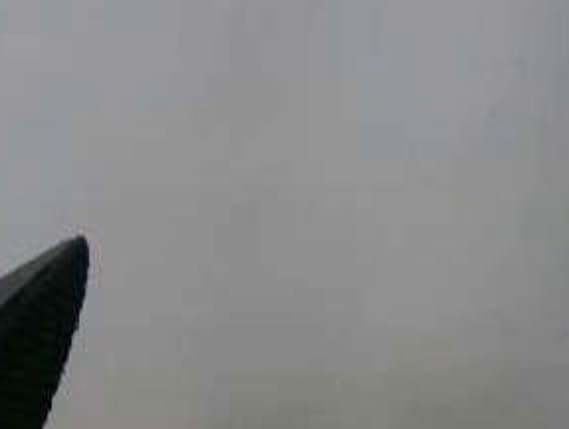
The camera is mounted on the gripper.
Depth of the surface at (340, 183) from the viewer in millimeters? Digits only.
472
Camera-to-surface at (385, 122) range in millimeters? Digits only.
464
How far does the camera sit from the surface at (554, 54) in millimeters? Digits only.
455
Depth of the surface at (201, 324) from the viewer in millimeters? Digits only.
491
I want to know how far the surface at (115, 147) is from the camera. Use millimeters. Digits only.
464
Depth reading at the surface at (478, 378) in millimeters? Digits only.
502
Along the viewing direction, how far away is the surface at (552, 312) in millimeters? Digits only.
492
